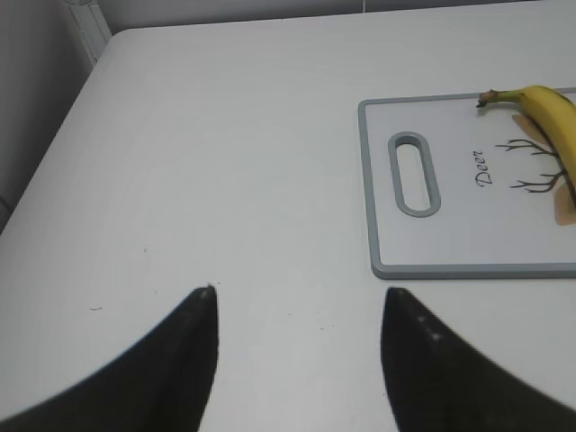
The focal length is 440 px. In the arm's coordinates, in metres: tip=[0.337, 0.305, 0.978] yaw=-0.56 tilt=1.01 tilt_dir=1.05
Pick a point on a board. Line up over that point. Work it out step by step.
Board: pixel (450, 265)
Spot straight below the gripper: below the image
Offset right in the image ≈ 0.115 m
Offset up in the image ≈ 0.136 m
Image right, in the arm's axes = (cos(yaw), sin(yaw)) = (cos(-0.56), sin(-0.56)) = (0.847, -0.531)
Image up, in the arm's axes = (-sin(yaw), cos(yaw)) = (0.531, 0.847)
Move = offset right · image right + offset up · image up = 0.115 · (0.847, -0.531) + 0.136 · (0.531, 0.847) = (0.170, 0.054) m
Target = tip + move = (0.337, 0.305) + (0.170, 0.054) = (0.507, 0.359) m
Length of the move = √(0.170² + 0.054²) = 0.178 m
Lined up before moving (within 0.02 m)? 0.178 ≥ 0.02, so no
